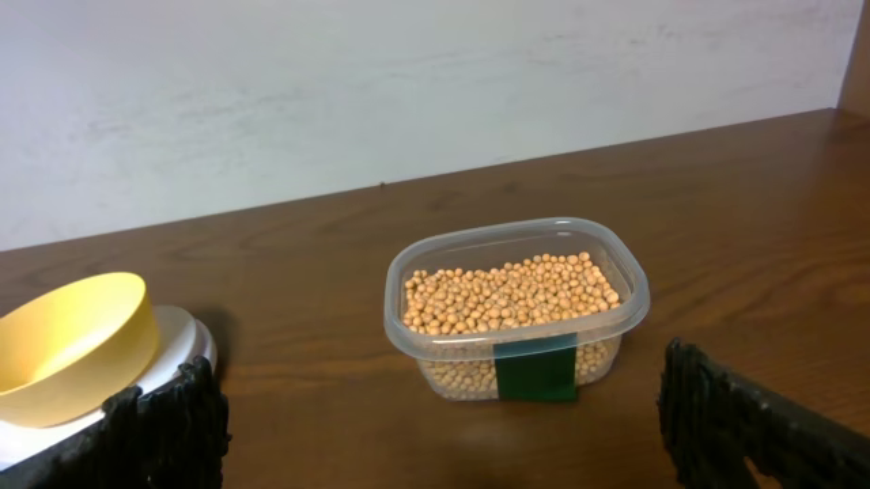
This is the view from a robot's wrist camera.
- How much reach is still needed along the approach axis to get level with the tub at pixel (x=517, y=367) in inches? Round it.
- 5 inches.
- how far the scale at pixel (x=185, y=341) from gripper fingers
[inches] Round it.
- Around 12 inches, I'd say.
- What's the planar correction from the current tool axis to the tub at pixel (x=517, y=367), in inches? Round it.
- Move the gripper 2 inches to the right and 4 inches down.
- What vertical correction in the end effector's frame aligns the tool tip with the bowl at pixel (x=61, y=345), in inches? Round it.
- Go 5 inches down.
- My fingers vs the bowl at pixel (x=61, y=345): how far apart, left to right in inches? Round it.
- Probably 11 inches to the left.
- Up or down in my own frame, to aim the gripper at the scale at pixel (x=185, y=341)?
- Shift down.
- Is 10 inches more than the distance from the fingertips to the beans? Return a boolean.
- True
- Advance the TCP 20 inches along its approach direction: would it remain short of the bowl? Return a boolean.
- False
